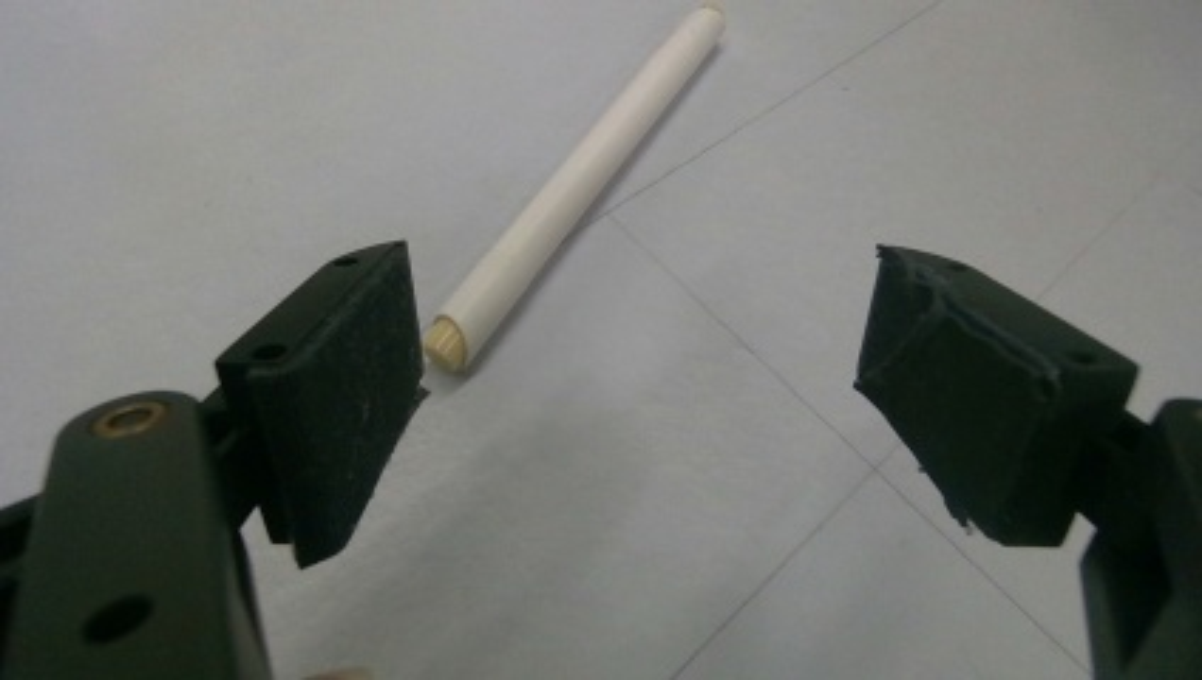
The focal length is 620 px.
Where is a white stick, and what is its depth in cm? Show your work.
Position in the image: (568, 185)
Edge pixels: (556, 168), (596, 199)
Span in the image = √((596 − 556)² + (199 − 168)²) = 51 px
True span ≈ 1.3 cm
Depth = focal length × true span / span in the image = 620 × 1.3 / 51 = 15.8 cm
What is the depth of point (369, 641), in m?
0.113
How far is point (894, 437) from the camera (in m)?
0.140
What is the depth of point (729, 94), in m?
0.191
